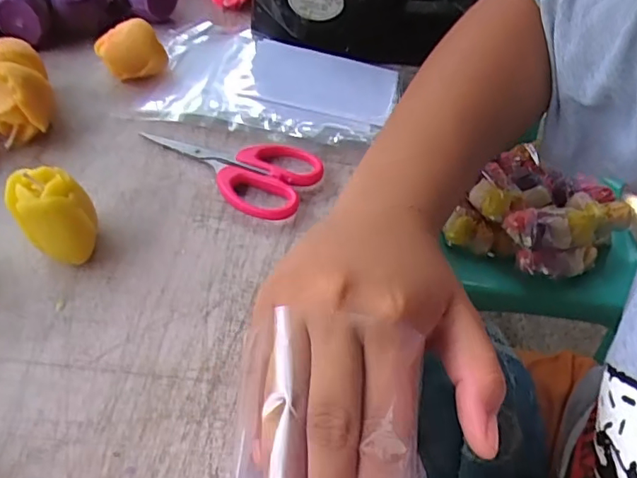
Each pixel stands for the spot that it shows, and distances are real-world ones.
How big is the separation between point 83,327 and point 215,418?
0.245 ft

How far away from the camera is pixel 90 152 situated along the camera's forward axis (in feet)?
1.055

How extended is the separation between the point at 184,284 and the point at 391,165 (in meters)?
0.116

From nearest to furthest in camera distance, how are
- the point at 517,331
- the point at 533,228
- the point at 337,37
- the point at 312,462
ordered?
the point at 312,462 → the point at 337,37 → the point at 533,228 → the point at 517,331

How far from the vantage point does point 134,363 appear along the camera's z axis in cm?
23.1

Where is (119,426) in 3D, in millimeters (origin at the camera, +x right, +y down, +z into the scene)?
(-78, 74, 213)

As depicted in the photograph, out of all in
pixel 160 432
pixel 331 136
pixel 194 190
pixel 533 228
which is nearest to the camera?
pixel 160 432

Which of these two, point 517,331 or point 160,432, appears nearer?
point 160,432

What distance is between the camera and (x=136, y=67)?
0.366m

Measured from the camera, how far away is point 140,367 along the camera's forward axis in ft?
0.755

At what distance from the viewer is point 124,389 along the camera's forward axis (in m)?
0.223

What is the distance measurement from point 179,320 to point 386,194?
0.112 m

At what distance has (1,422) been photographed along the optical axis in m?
0.212

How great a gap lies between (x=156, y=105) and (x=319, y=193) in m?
0.126

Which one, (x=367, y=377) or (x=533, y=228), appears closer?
(x=367, y=377)

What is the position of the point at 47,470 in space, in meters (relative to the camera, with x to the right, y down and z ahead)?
(-0.100, 0.085, 0.200)

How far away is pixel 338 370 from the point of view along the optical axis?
0.614 ft

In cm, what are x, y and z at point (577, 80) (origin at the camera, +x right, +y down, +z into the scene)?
(14.7, -9.0, 29.4)

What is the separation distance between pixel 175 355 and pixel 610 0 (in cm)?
27.6

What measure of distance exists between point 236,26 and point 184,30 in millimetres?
46

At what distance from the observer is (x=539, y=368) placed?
449 mm

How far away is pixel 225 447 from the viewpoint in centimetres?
21.0

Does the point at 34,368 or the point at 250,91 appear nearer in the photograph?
the point at 34,368
